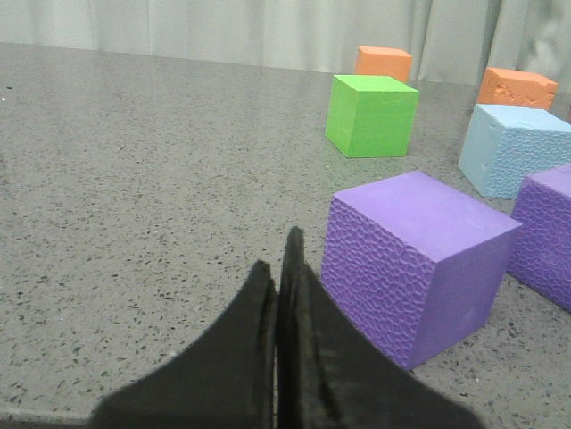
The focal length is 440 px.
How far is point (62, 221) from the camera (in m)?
0.267
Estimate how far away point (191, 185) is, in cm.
32.4
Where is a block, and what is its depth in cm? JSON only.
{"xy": [417, 254], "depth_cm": 16.6}
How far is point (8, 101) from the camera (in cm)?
45.7
